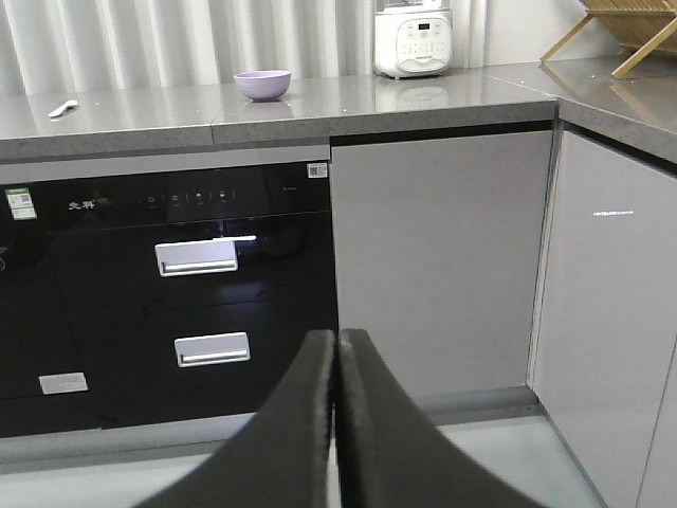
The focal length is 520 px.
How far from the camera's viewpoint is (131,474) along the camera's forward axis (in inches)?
50.76

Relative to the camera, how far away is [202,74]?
1.59 m

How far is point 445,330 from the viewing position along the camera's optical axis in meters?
1.24

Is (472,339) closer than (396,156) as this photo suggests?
No

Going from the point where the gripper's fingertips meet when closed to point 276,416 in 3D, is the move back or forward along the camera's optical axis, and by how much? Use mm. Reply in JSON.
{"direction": "back", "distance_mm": 39}

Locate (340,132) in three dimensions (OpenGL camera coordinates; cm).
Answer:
(0.3, 20.5, -103.1)

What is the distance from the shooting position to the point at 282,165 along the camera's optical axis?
1061 millimetres

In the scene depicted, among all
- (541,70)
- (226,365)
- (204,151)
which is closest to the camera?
(204,151)

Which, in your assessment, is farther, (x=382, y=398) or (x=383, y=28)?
(x=383, y=28)

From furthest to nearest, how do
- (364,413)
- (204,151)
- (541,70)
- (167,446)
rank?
(541,70)
(167,446)
(204,151)
(364,413)

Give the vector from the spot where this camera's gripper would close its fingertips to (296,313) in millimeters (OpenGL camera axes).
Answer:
(-96, -147, -1085)

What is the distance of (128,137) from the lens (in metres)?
1.00

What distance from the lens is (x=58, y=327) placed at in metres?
1.16

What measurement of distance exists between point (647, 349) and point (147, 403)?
1061 millimetres

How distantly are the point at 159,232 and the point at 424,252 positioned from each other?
0.56 metres

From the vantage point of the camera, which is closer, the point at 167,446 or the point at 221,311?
the point at 221,311

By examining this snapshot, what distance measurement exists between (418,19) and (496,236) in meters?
0.59

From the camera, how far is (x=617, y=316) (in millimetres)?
922

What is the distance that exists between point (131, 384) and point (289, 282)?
17.85 inches

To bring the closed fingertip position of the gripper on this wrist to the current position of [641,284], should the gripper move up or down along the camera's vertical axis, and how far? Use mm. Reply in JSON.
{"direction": "down", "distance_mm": 45}

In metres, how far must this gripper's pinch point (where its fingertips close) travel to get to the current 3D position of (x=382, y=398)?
0.03

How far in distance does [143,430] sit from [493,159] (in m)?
1.04

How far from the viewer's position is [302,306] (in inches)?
47.14

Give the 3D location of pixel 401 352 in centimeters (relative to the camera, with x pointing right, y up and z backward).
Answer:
(15.2, -28.0, -126.8)

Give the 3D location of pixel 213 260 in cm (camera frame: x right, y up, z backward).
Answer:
(-27.0, -5.2, -113.3)

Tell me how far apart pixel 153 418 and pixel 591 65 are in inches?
57.44

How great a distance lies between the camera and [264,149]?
3.424 ft
